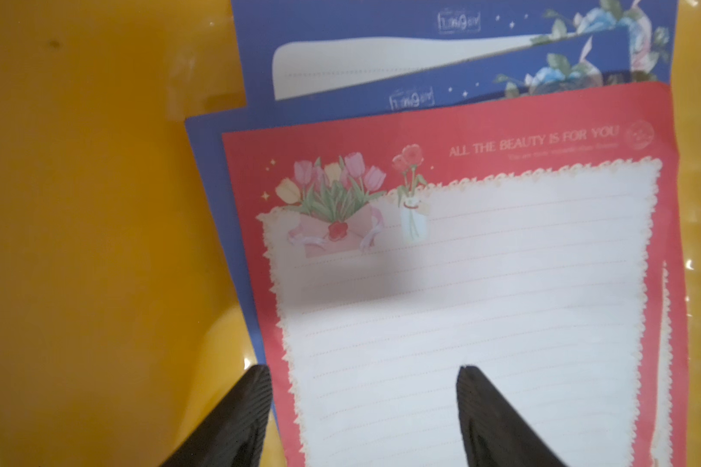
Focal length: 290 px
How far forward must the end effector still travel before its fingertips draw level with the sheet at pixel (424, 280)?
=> Roughly 3.4 centimetres.
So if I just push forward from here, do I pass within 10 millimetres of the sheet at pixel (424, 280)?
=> No.
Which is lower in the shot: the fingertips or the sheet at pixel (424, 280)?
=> The fingertips.
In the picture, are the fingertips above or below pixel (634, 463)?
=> Above.
